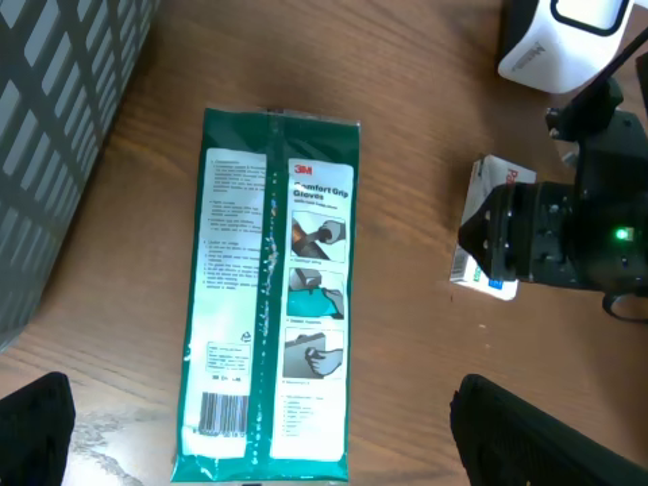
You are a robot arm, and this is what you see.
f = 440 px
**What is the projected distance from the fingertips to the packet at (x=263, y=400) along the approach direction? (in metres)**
0.178

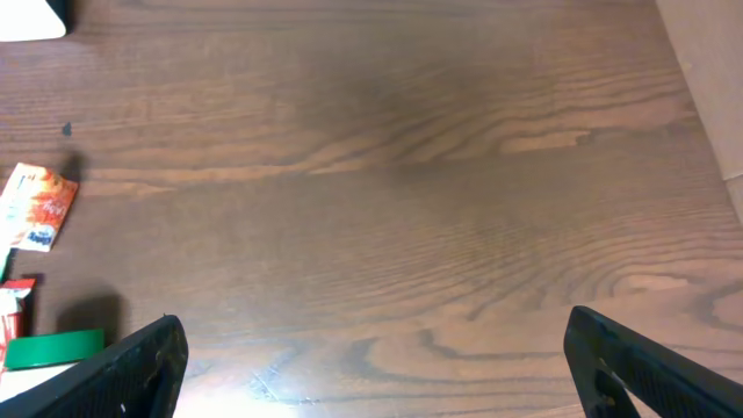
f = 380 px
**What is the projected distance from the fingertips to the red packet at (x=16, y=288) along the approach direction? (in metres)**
0.214

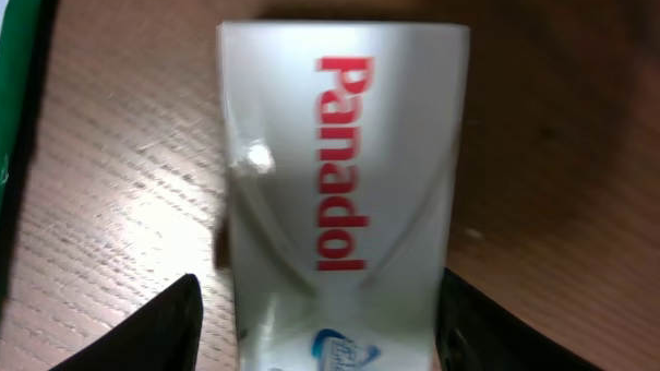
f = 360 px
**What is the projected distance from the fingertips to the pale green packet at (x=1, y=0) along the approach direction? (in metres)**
0.015

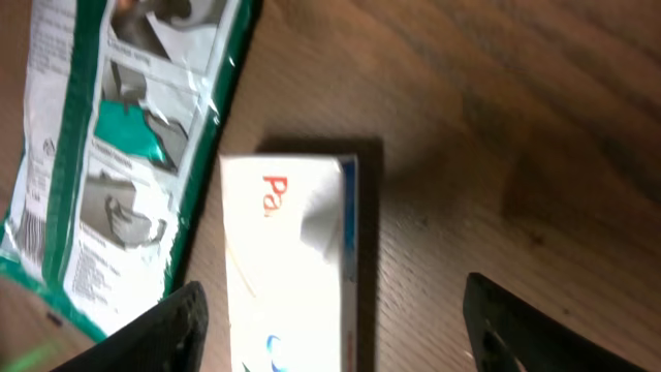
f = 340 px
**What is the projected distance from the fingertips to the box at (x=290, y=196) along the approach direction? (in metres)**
0.035

